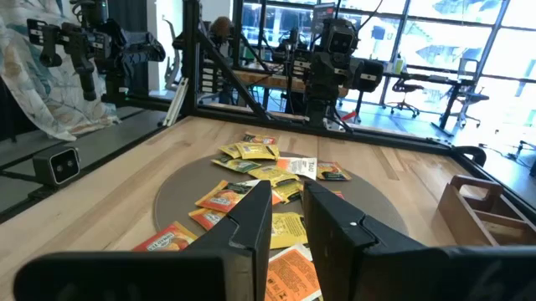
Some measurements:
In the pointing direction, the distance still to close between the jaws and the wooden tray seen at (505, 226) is 21.1 cm.
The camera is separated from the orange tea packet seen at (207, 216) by 36.3 cm.
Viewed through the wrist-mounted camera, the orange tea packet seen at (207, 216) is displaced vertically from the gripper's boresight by 15.6 cm down.
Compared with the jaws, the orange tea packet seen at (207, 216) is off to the left.
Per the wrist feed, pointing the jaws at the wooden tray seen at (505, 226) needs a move down.
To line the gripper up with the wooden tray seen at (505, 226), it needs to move 31.4 cm to the right.
